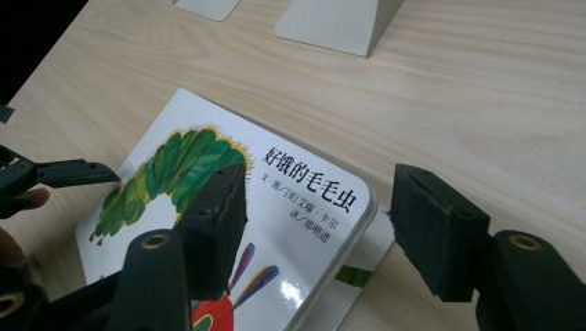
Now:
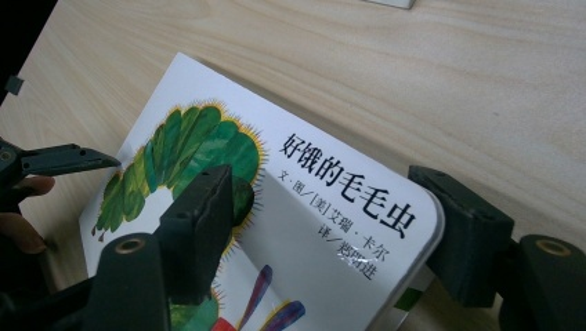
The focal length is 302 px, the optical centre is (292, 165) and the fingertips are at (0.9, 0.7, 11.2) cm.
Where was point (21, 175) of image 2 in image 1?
[34, 182]
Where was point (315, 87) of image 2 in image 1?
[298, 112]
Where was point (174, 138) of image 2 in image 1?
[174, 155]
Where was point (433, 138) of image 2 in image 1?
[387, 146]
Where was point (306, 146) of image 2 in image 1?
[282, 156]
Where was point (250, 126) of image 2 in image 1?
[240, 143]
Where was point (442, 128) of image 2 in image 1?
[393, 139]
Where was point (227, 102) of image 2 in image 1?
[221, 126]
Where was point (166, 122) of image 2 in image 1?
[167, 143]
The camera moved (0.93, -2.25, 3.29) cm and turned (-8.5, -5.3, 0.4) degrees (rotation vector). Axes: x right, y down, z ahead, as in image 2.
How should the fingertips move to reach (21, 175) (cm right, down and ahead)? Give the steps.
In image 1: (34, 182)
Lens distortion: small
Corrected for the turn = (34, 182) rotated by (8.5, 5.3, -0.4) degrees = (78, 139)
Parallax in x = 78 - 21 = 57 px
Pixels from centre = 78 - 292 = -214 px
Depth = (focal length * move right - pixels from centre * move ahead) / parallax = (302 * 0.93 - (-214) * 3.29) / 57 = (280.86 - (-704.06)) / 57 = 984.92 / 57 = 17.3 cm
Right of the camera ≈ -15.7 cm
Down from the camera ≈ 0.6 cm
From the fingertips = (right, down, depth) - fingertips = (-15.7, 0.6, 17.3) - (0.9, 0.7, 11.2) = (-16.6, -0.1, 6.1) cm
Would closing now pinch that exact spot? no
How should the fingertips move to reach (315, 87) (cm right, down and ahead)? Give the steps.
In image 1: (298, 112)
Lens distortion: small
Corrected for the turn = (298, 112) rotated by (8.5, 5.3, -0.4) degrees = (326, 64)
Parallax in y = 64 - 87 = -23 px
Pixels from centre = 64 - 165 = -101 px
Depth = (focal length * move down - pixels from centre * move ahead) / parallax = (302 * (-2.25) - (-101) * 3.29) / (-23) = (-679.5 - (-332.29)) / (-23) = -347.21 / (-23) = 15.1 cm
Right of the camera = (x - centre x) * depth / focal length = (315 - 292) * 15.1 / 302 = 1.2 cm
Down from the camera = (y - centre y) * depth / focal length = (87 - 165) * 15.1 / 302 = -3.9 cm
From the fingertips = (right, down, depth) - fingertips = (1.2, -3.9, 15.1) - (0.9, 0.7, 11.2) = (0.3, -4.6, 3.9) cm
Would closing now pinch that exact spot? no
